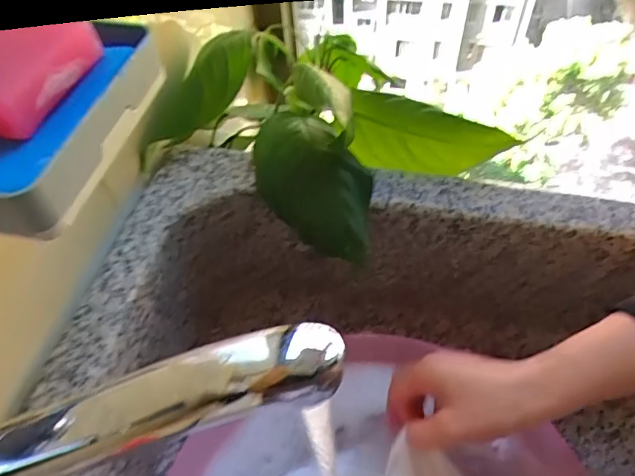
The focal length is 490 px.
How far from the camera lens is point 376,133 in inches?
17.07

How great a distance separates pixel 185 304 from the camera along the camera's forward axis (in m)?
0.45

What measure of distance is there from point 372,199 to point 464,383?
0.16 m

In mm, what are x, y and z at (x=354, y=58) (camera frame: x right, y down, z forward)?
(44, -212, 574)

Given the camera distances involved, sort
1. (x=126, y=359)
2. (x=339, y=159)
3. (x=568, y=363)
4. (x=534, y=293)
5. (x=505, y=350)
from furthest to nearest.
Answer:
1. (x=505, y=350)
2. (x=534, y=293)
3. (x=339, y=159)
4. (x=126, y=359)
5. (x=568, y=363)

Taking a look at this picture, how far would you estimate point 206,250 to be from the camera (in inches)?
18.33

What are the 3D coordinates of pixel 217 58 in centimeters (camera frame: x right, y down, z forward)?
(-9.3, -16.8, 45.3)

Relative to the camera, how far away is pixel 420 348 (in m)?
0.45

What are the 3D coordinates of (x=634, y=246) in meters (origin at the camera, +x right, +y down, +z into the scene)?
(0.255, 0.007, 0.391)

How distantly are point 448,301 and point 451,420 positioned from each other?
0.17 meters

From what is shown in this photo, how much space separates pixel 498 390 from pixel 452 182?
0.572 feet

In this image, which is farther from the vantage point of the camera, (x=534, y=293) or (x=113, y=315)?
(x=534, y=293)

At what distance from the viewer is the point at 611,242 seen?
395 millimetres

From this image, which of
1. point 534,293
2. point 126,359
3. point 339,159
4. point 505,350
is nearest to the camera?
point 126,359

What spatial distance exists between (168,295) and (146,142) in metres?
0.14

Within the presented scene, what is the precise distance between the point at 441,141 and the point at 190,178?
0.22 m

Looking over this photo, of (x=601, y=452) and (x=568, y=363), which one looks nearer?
(x=568, y=363)

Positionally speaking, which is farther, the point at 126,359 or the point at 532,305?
the point at 532,305

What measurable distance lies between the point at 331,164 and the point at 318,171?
0.040 feet

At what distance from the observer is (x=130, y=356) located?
36.5 centimetres

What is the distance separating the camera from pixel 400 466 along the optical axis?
36.5 cm

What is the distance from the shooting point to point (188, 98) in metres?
0.45

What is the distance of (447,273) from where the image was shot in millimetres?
462
